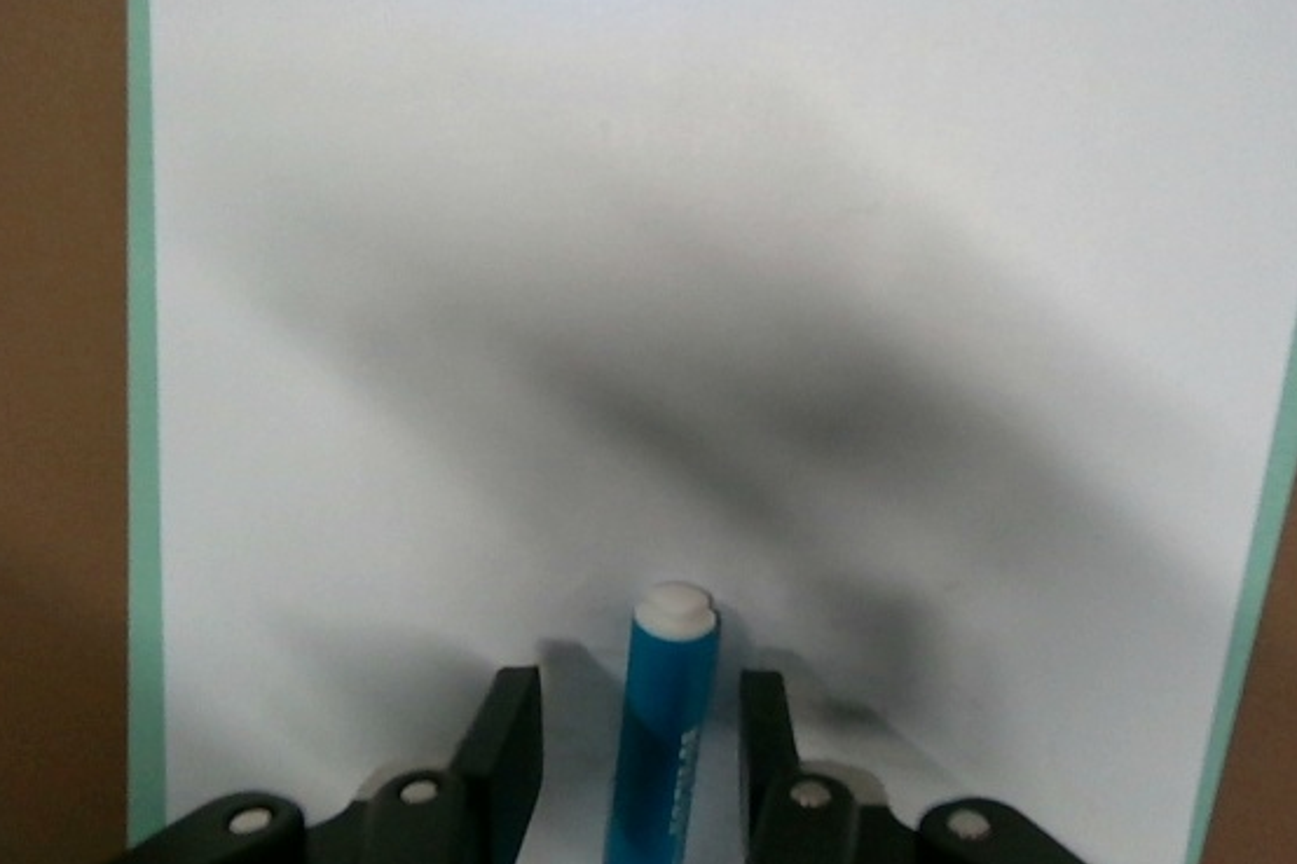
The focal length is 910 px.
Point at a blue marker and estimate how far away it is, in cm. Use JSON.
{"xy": [659, 771], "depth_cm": 16.8}
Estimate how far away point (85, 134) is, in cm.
17.2
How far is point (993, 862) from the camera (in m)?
0.102
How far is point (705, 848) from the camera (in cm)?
18.3
